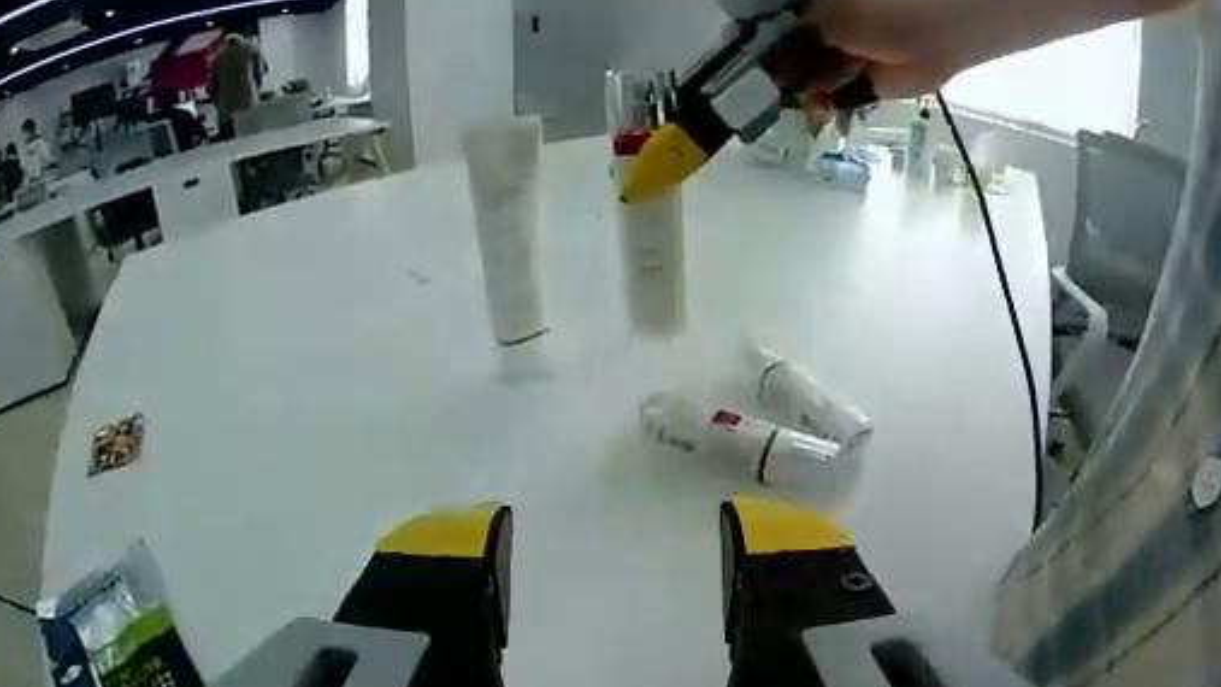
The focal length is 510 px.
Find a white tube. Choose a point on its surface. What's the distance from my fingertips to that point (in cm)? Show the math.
Where the fingertips would meet: pixel (598, 468), depth ≈ 12.4 cm
White tube: pixel (502, 150), depth ≈ 30.9 cm
Ahead = object depth - fingertip depth = 30.9 - 12.4 = 18.5 cm
Right of the fingertips ≈ -6.4 cm
Down from the fingertips ≈ -12.7 cm
Distance = √(ahead² + right² + down²) = √(18.5² + (-6.4)² + (-12.7)²) = 23.3 cm
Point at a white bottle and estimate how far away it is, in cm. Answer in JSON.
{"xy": [803, 403], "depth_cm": 29.7}
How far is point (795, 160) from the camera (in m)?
1.020
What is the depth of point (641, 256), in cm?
29.4
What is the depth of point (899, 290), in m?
0.492
